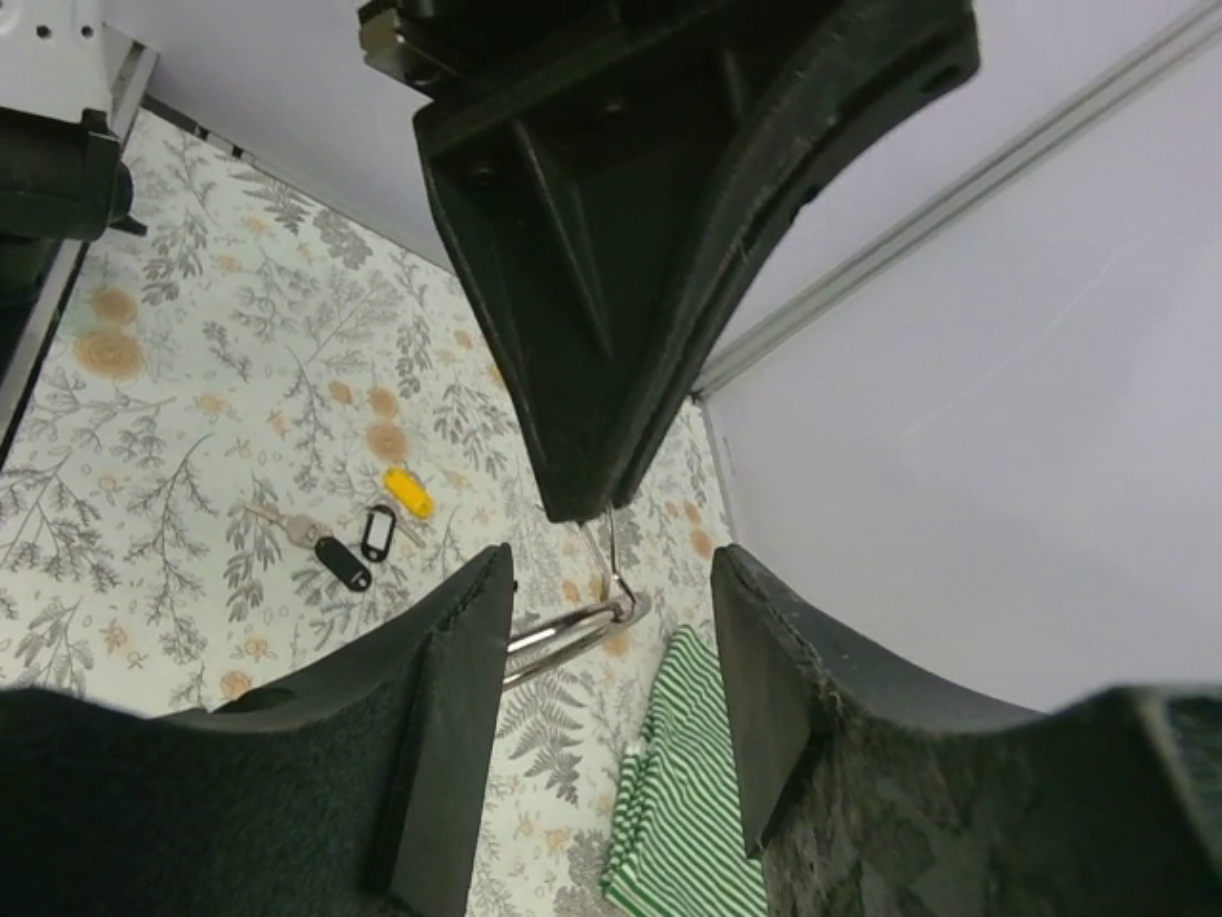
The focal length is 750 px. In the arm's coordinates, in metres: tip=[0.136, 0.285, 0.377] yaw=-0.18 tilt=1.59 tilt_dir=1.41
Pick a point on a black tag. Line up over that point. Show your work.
Black tag: pixel (333, 553)
Spot straight below the gripper: (92, 883)
Error right in the picture ≈ 0.061 m
Error up in the picture ≈ 0.218 m
Picture right, in the arm's axes = (cos(yaw), sin(yaw)) = (cos(-0.18), sin(-0.18)) = (0.984, -0.179)
Picture up, in the arm's axes = (-sin(yaw), cos(yaw)) = (0.179, 0.984)
Move = error right · picture right + error up · picture up = 0.061 · (0.984, -0.179) + 0.218 · (0.179, 0.984) = (0.099, 0.204) m
New position = tip + move = (0.136, 0.285) + (0.099, 0.204) = (0.235, 0.489) m
Distance to move = √(0.099² + 0.204²) = 0.227 m
Already lined up (within 0.02 m)? 0.227 ≥ 0.02, so no
